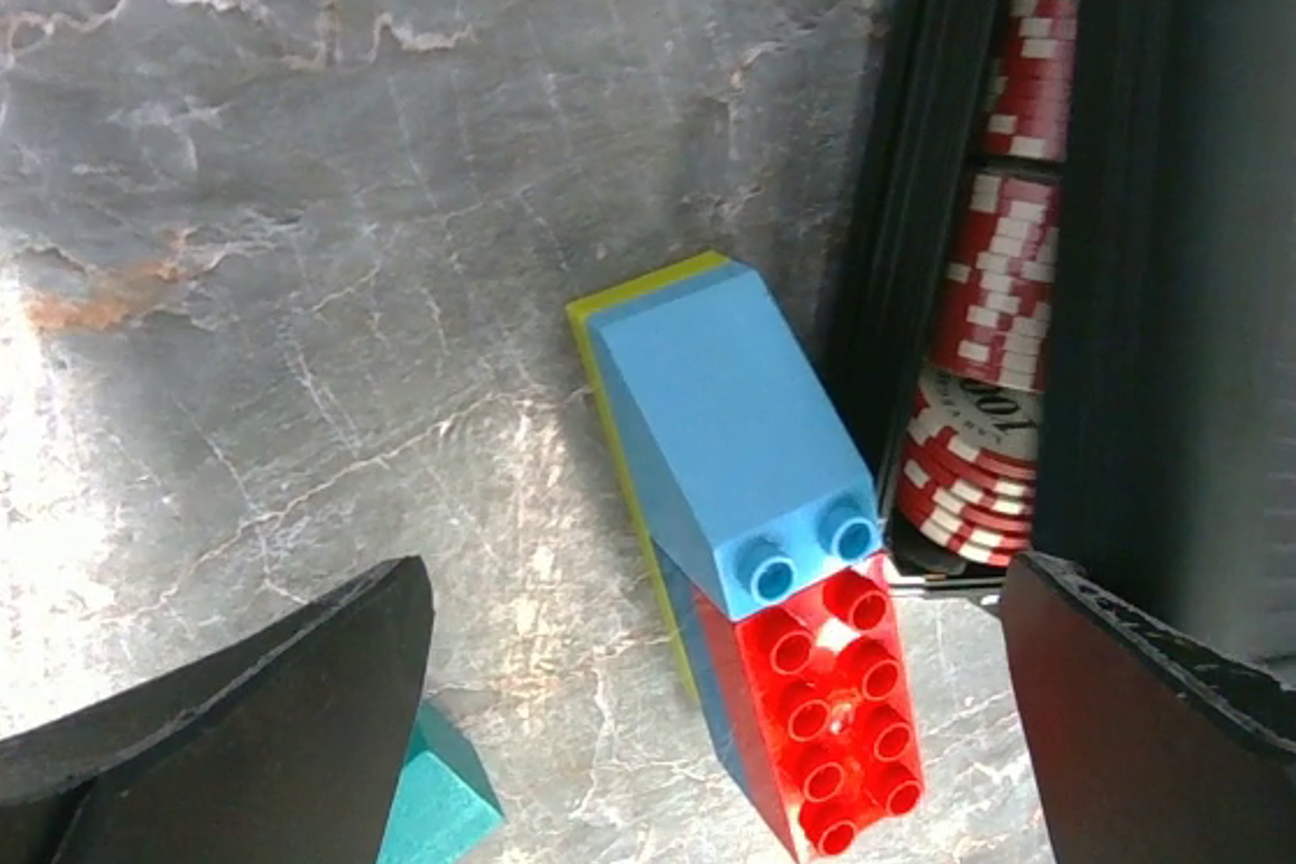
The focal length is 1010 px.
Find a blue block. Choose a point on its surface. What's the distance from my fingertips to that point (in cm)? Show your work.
Where the fingertips would meet: at (714, 575), depth ~ 14.9 cm
Blue block: at (750, 476), depth ~ 17.0 cm
Forward = object depth - fingertip depth = 17.0 - 14.9 = 2.1 cm
Right of the fingertips ~ 0.6 cm
Down from the fingertips ~ -1.4 cm
Straight-line distance = sqrt(forward**2 + right**2 + down**2) = sqrt(2.1**2 + 0.6**2 + (-1.4)**2) = 2.6 cm
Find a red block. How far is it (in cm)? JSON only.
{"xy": [810, 656], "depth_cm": 18.0}
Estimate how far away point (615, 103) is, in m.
0.18
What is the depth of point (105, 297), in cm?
15.5
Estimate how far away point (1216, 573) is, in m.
0.15
